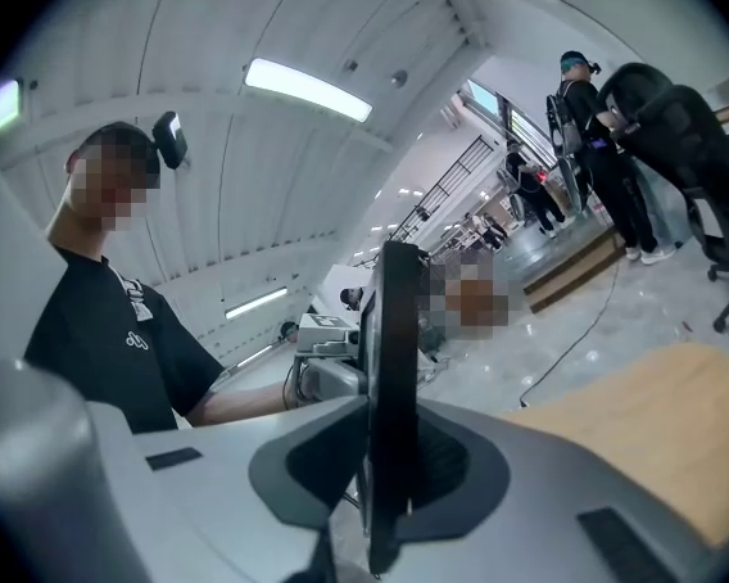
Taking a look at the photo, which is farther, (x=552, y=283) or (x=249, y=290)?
(x=249, y=290)

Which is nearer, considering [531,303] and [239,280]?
[531,303]

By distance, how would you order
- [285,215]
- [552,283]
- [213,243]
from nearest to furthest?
[552,283] < [213,243] < [285,215]

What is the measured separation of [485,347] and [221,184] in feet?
10.706

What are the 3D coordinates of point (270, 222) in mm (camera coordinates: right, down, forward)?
(-1257, -915, 2408)

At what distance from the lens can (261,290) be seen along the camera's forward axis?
3.552 meters

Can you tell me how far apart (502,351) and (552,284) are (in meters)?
0.924

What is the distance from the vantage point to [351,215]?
334.4 centimetres

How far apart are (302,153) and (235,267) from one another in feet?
5.596

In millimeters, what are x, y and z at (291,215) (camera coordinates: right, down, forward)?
(-1017, -1066, 2565)

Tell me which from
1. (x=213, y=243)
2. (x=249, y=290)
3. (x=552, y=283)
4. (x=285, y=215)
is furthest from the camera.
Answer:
(x=249, y=290)

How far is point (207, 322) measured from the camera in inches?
117.29

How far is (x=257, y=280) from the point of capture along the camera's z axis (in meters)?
3.206

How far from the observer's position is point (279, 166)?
1.806 metres

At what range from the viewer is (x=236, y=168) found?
1.512 meters

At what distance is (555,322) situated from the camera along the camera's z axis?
1.239 m

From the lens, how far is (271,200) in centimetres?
213.1

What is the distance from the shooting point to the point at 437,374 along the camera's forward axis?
7.562 ft

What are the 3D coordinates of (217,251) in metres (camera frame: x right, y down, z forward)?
(-1.830, -0.516, 2.115)

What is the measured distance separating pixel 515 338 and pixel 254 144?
312.3cm

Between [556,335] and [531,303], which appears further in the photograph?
[531,303]

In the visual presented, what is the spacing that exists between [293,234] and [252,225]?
2.529 ft

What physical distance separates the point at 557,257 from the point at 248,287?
178.33 inches
